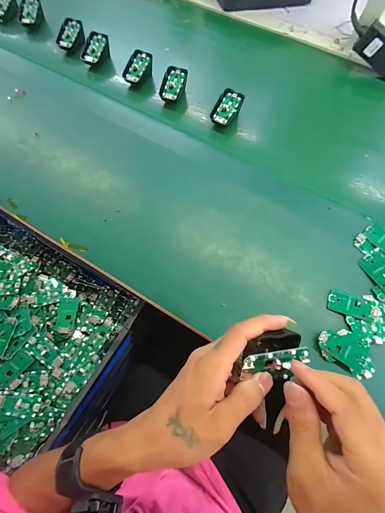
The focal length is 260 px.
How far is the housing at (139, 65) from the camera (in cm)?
55.2
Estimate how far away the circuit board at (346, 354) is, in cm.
35.2
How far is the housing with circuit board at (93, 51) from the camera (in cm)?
57.4
